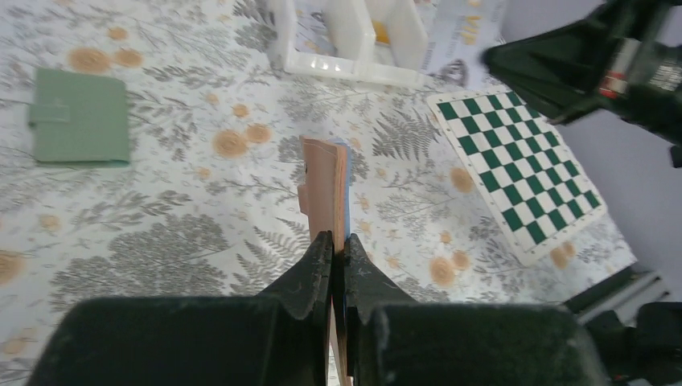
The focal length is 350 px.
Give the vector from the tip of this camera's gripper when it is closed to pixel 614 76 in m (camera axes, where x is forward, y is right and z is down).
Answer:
(0.094, 0.196, -0.104)

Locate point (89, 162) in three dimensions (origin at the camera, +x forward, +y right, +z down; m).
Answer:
(0.344, -0.255, -0.034)

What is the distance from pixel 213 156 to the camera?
40.9 centimetres

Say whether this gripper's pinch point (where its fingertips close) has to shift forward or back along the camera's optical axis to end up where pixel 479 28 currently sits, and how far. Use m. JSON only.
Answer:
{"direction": "forward", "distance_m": 0.123}

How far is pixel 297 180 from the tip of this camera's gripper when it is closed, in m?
0.301

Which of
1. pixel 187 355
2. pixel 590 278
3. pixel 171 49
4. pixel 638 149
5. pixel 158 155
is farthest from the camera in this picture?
pixel 638 149

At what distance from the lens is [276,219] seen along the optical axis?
40.8 cm

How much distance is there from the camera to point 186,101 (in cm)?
42.4

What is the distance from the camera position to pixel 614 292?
0.616 metres

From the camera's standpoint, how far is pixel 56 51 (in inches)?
15.12

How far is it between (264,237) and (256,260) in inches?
1.14

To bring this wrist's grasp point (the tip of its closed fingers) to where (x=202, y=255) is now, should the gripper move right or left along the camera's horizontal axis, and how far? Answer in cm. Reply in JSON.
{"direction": "left", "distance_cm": 14.4}

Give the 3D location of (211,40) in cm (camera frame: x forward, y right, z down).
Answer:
(47.9, -18.3, -21.8)

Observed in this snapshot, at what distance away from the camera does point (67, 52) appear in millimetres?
389

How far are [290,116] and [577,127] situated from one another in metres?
0.666

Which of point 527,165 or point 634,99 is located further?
point 527,165

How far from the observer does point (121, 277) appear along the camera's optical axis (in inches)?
12.62

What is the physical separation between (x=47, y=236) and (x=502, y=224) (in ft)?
1.930

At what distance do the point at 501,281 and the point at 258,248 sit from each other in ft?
1.186

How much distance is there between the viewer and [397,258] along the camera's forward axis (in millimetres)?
455

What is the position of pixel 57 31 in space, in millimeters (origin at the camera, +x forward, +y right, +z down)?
(393, -328, -190)

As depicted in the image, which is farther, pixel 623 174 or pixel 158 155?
pixel 623 174

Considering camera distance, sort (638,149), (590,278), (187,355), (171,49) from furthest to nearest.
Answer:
(638,149) > (590,278) > (171,49) > (187,355)

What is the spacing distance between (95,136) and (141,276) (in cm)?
15.0

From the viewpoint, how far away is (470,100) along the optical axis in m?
0.678

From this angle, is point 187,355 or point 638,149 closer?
point 187,355

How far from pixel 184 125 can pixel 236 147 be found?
0.212 feet
